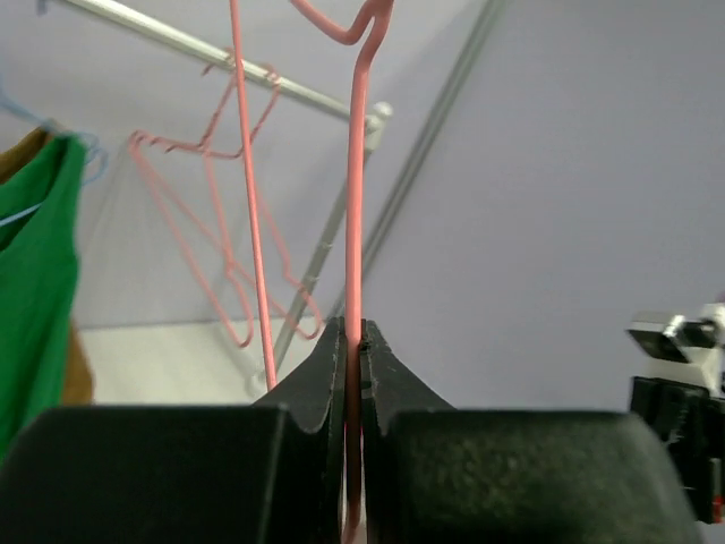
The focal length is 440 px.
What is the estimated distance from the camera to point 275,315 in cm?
104.4

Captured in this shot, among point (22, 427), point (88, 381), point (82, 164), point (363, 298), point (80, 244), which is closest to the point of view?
point (22, 427)

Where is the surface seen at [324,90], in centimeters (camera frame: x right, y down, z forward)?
(-6.9, -32.4, 76.6)

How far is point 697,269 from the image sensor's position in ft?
2.311

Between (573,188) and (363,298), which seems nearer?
(573,188)

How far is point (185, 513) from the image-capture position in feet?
0.098

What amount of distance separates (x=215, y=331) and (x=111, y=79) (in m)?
0.499

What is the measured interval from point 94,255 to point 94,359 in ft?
0.546

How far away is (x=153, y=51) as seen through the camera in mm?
578

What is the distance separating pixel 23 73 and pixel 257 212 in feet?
1.323

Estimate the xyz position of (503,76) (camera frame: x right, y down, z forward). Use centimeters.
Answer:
(29.2, -41.8, 91.9)

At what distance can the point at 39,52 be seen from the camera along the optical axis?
505 millimetres

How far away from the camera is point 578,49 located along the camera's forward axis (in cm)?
82.5

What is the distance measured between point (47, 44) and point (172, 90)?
15.0cm

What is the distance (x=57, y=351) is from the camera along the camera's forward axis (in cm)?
46.0

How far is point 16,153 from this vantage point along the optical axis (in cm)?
42.0

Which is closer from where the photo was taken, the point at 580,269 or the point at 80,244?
the point at 80,244

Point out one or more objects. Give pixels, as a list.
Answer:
- pink hanger [356, 204]
